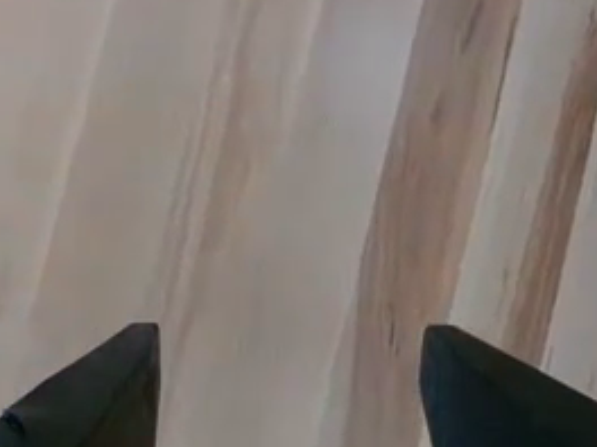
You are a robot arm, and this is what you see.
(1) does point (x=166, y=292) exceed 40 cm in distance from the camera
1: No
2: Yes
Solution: 1: No
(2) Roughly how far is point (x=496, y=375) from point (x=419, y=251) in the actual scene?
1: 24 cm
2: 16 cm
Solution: 1: 24 cm
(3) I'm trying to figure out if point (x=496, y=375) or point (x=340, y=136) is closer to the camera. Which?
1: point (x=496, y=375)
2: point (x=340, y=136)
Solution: 1: point (x=496, y=375)
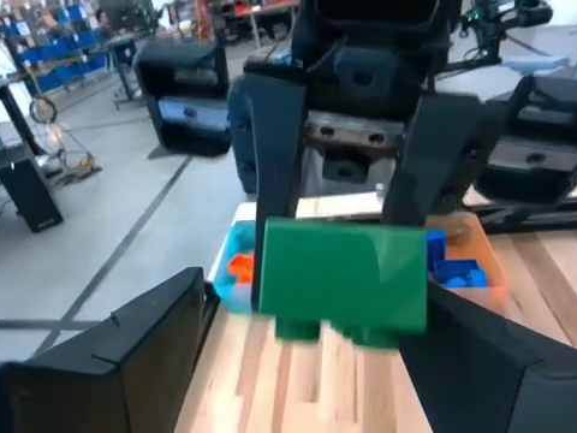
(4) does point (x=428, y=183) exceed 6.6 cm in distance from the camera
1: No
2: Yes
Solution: 2: Yes
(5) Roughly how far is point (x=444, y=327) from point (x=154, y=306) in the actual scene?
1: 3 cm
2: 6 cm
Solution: 2: 6 cm
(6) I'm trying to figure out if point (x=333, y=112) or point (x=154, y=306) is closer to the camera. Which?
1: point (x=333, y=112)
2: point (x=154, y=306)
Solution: 2: point (x=154, y=306)
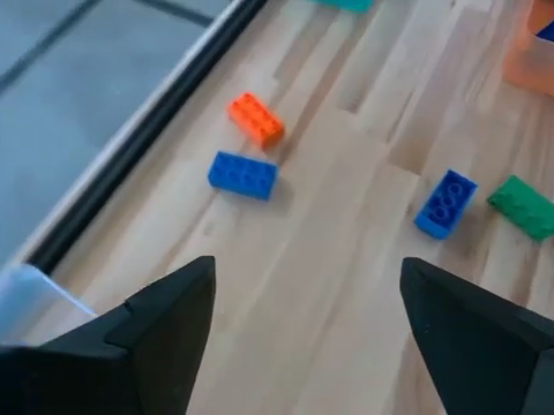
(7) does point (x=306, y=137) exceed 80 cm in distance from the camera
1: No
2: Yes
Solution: 1: No
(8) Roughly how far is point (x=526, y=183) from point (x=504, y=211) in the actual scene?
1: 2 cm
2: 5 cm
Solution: 2: 5 cm
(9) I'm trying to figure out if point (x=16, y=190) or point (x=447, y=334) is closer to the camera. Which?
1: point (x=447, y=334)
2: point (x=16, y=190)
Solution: 1: point (x=447, y=334)
